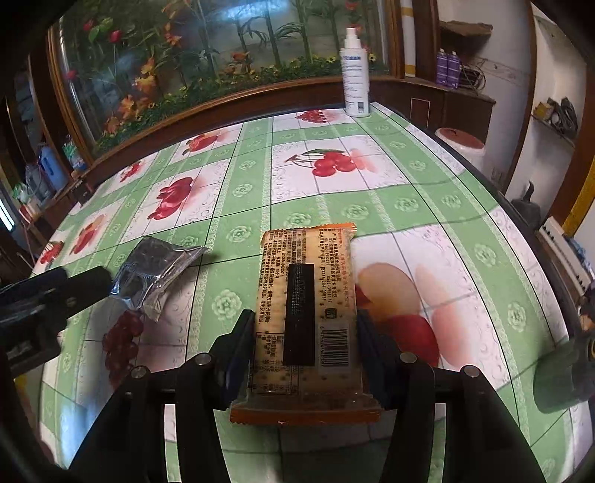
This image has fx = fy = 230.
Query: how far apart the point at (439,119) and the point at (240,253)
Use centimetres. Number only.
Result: 124.4
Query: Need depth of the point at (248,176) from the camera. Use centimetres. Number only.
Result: 25.1
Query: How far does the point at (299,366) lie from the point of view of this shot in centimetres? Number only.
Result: 9.9
